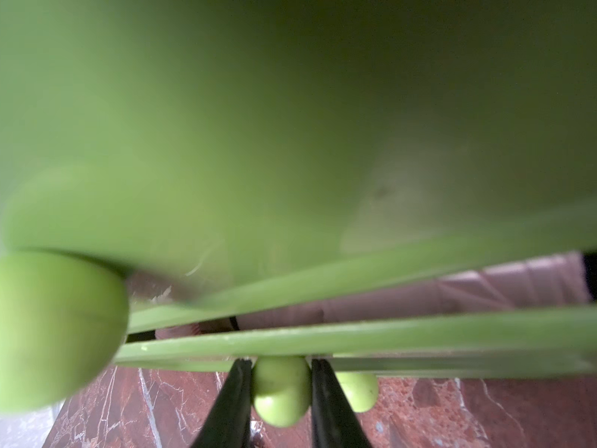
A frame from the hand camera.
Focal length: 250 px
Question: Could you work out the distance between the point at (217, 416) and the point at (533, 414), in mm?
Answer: approx 165 millimeters

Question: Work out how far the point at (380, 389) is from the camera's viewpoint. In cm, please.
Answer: The point at (380, 389) sits about 17.4 centimeters away.

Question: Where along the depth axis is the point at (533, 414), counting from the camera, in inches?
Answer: 5.4 inches, roughly.

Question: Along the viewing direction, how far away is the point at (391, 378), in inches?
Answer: It's 6.8 inches away.

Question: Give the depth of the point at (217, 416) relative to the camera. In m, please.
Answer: 0.064 meters or so.

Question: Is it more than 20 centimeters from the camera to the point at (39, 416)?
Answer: yes

